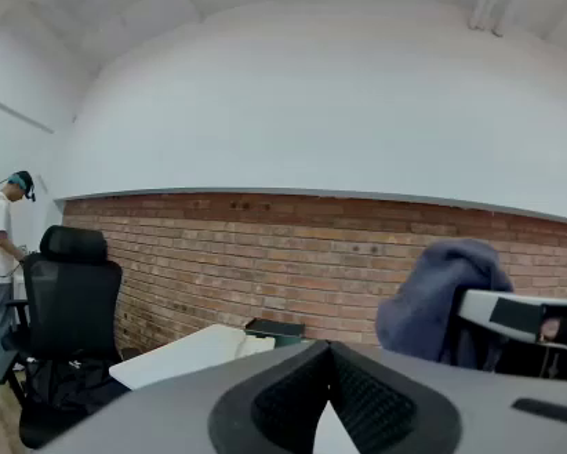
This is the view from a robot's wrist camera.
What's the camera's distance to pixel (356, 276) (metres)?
approximately 0.879 m
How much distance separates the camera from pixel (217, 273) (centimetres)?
approximately 109.2 cm
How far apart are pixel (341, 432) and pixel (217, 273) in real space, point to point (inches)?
approximately 35.8 in
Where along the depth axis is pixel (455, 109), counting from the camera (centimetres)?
approximately 70.4 cm
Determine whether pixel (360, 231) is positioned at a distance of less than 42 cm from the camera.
nope
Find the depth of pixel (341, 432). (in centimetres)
approximately 34.8 cm
